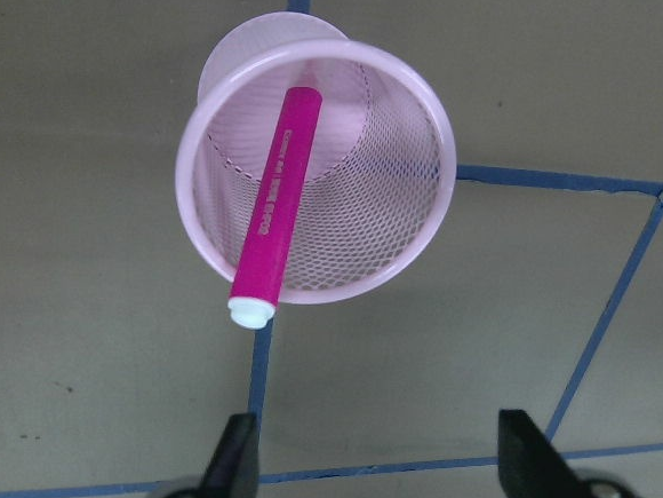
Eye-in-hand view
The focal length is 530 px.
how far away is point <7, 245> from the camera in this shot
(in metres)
About 0.261 m

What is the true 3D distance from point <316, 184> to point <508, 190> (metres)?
About 0.114 m

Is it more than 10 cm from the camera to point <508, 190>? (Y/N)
Y

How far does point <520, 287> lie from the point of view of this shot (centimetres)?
About 34.1 cm

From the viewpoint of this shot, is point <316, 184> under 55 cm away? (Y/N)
Y

